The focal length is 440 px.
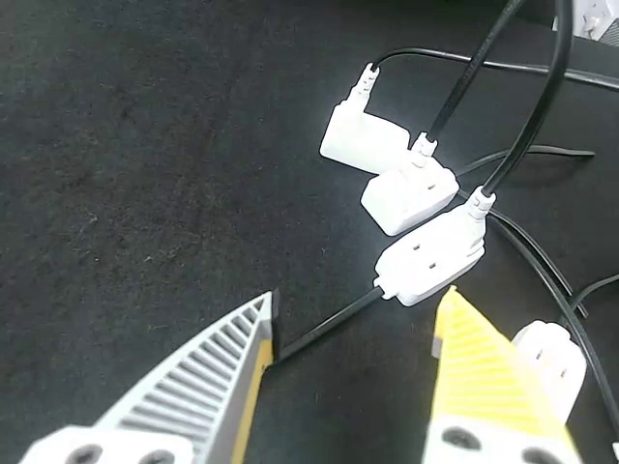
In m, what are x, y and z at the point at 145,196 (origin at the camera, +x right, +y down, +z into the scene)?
(-0.080, -0.016, 0.229)

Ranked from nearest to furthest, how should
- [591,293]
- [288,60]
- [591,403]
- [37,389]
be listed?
[37,389] → [591,403] → [591,293] → [288,60]

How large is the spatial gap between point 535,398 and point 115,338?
16.3 cm

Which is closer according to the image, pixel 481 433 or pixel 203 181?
pixel 481 433

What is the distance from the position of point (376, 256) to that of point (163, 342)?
4.42 inches

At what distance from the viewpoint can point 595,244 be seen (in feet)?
0.85

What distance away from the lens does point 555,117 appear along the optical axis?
1.033 feet

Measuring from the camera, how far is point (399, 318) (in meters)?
0.21

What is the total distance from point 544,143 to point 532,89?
56 mm

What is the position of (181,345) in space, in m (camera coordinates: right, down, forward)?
(-0.052, 0.052, 0.192)

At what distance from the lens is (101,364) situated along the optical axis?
0.600ft

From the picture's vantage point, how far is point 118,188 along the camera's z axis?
0.751ft

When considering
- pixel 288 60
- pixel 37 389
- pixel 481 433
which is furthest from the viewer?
pixel 288 60

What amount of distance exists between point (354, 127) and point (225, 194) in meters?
0.08

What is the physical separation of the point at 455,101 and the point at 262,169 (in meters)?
0.11

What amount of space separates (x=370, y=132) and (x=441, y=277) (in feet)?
0.30

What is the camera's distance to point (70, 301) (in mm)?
195

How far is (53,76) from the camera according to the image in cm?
26.3

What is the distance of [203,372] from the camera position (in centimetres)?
9.2

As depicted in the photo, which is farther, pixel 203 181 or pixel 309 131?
pixel 309 131

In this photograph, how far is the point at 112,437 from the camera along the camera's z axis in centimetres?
7.3

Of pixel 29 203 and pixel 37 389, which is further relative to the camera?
pixel 29 203

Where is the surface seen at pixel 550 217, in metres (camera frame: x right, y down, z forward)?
(0.150, -0.006, 0.264)
